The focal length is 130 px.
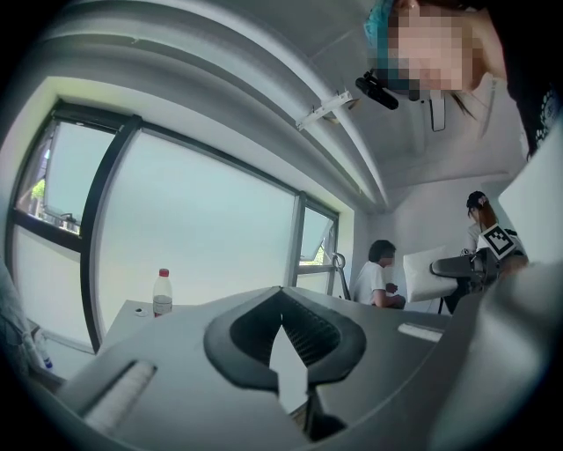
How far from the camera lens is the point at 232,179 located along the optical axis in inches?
42.71

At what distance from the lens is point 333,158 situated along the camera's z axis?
3.960 ft

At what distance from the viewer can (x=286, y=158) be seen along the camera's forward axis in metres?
1.00

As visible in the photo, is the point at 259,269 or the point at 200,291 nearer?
the point at 200,291

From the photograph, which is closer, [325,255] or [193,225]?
[193,225]

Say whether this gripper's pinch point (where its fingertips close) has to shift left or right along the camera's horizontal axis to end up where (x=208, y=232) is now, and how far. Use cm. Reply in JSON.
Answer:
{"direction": "left", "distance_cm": 56.1}

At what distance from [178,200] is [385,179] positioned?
3.48m

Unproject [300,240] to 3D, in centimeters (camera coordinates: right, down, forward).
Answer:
(20.1, 19.5, 144.5)

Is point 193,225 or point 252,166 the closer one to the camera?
point 193,225

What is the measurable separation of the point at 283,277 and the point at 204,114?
5.047ft

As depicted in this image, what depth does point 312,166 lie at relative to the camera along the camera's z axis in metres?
1.24

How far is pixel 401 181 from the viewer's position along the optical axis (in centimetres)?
212.9

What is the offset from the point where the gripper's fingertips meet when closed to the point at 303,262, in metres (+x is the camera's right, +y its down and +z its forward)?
(0.318, 0.530, 1.826)

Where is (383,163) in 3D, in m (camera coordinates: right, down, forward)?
(2.329, -1.371, 2.460)

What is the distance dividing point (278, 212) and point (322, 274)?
1169 millimetres

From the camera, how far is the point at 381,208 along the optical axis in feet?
7.00

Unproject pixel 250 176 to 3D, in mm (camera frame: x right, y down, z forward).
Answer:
(-302, -442, 1203)

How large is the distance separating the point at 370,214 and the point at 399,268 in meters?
1.21

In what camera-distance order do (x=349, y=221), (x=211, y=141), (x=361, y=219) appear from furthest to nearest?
(x=361, y=219) → (x=349, y=221) → (x=211, y=141)

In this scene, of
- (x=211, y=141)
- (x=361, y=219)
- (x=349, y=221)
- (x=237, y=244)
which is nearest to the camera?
(x=211, y=141)

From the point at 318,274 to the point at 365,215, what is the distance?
61.11 inches

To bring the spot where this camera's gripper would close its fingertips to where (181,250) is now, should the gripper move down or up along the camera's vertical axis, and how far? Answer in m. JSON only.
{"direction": "down", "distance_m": 0.137}

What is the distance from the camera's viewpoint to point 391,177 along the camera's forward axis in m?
2.29

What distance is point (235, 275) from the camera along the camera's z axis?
3.418 ft

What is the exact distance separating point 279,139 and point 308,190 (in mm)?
667

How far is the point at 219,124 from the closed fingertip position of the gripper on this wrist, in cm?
94.9

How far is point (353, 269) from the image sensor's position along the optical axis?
69.72 inches
